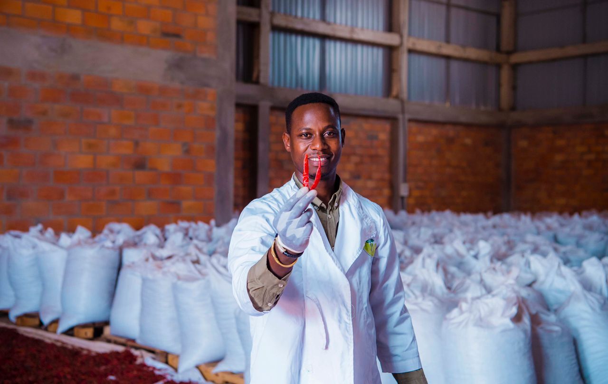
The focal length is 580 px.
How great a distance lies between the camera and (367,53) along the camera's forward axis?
8805 millimetres

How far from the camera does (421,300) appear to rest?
8.11ft

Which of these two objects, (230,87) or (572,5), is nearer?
(230,87)

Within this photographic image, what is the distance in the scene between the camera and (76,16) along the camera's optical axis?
16.6 feet

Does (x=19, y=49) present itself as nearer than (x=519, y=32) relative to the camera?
Yes

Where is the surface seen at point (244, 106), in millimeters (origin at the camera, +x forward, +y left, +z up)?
(7613, 779, 1124)

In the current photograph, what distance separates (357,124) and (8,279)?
18.2ft

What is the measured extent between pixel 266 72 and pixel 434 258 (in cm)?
517

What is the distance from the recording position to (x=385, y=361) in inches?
59.7

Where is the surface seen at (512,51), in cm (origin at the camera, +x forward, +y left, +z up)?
(1013, -366, 247)

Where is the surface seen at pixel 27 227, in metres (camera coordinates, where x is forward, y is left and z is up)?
(4.88, 2.33, -0.30)

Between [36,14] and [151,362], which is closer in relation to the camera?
[151,362]

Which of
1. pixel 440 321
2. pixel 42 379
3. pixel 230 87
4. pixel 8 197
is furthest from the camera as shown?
pixel 230 87

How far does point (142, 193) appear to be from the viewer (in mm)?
5379

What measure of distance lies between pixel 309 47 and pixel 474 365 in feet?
21.9

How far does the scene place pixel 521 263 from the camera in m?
3.15

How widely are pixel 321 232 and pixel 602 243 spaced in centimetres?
359

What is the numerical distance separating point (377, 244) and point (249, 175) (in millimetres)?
6232

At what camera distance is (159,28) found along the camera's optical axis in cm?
548

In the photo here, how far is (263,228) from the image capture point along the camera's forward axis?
1296 millimetres

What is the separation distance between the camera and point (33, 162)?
4.89 metres

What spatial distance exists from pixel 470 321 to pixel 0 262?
3557 millimetres

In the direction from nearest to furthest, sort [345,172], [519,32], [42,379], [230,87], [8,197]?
1. [42,379]
2. [8,197]
3. [230,87]
4. [345,172]
5. [519,32]
